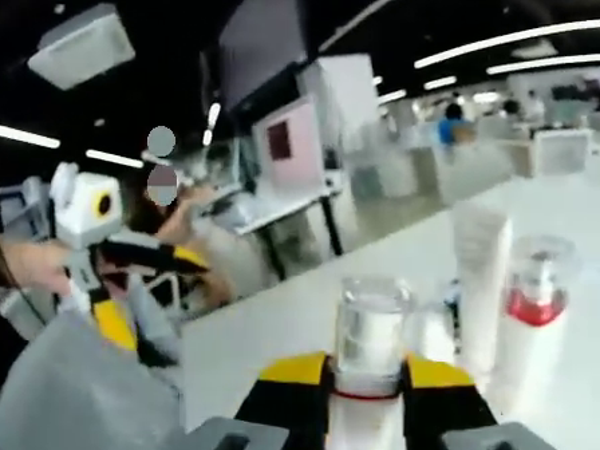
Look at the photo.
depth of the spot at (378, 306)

4 inches

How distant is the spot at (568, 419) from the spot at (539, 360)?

4 inches

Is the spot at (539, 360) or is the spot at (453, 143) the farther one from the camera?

The spot at (453, 143)

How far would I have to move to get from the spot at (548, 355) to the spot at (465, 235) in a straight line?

5 inches

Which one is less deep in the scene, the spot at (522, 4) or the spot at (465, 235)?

The spot at (465, 235)

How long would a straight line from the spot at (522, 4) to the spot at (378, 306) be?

179 inches

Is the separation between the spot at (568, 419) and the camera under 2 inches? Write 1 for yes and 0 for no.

0

